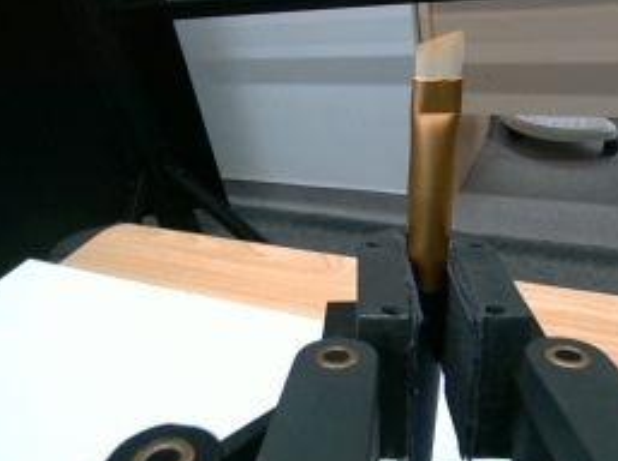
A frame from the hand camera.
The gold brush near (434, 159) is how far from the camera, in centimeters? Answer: 9.0 cm.
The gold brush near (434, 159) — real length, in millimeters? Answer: 44 mm.
